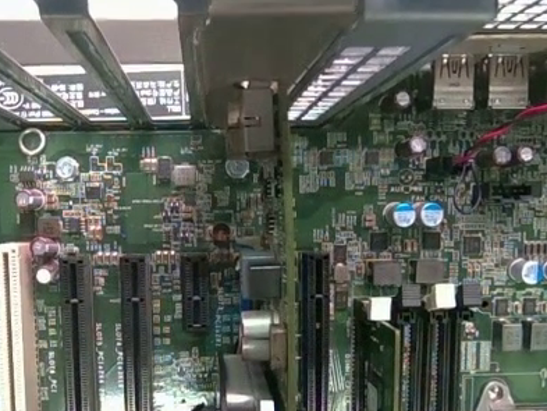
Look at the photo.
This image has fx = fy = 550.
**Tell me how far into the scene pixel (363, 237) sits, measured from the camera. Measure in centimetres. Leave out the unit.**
19.6

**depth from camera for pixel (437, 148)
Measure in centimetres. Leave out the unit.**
19.9

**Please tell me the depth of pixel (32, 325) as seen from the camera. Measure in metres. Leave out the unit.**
0.176

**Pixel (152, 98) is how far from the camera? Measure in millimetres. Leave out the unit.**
145

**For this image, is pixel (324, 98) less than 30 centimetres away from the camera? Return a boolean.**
True

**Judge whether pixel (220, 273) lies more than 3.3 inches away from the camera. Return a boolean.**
True

